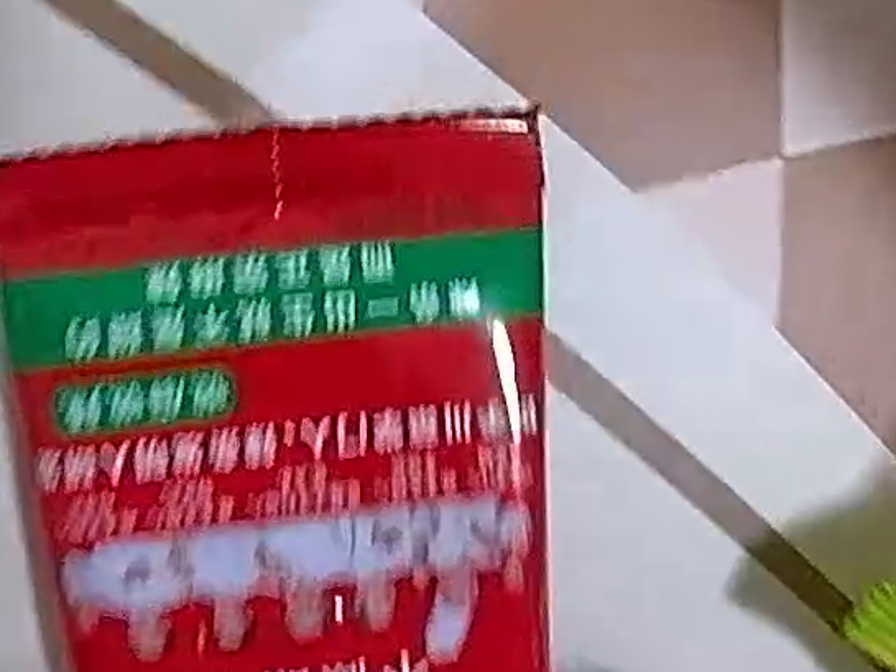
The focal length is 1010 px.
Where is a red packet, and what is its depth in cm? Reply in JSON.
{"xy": [272, 350], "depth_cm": 10.1}
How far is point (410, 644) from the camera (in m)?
0.110
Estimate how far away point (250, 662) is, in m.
0.108
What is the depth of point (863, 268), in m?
0.113
